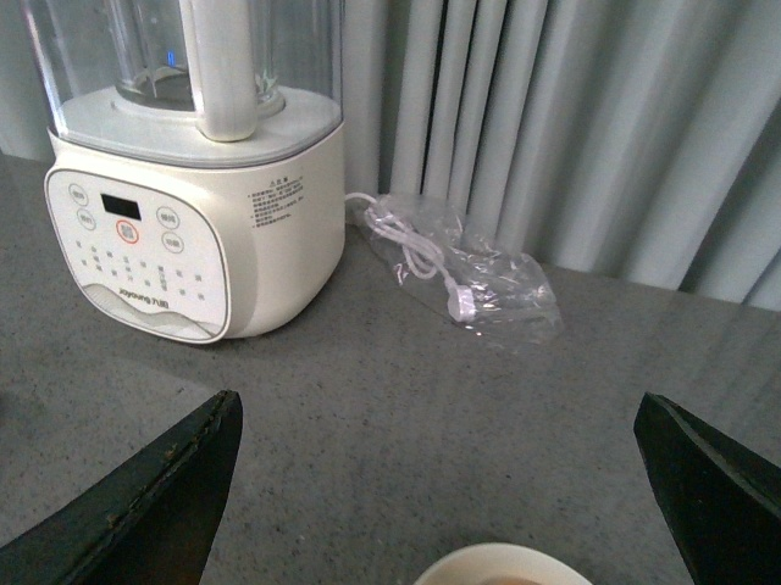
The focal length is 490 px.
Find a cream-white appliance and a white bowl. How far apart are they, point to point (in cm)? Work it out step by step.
Cream-white appliance: at (197, 176), depth ≈ 31.6 cm
White bowl: at (489, 563), depth ≈ 24.9 cm
Offset across the image ≈ 28.1 cm
Depth offset = 31.6 - 24.9 = 6.7 cm
Distance = sqrt(offset across the image^2 + depth offset^2) = sqrt(28.1^2 + 6.7^2) = 28.9 cm
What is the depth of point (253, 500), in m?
0.31
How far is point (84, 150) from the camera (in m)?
0.33
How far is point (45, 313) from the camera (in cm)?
44.0
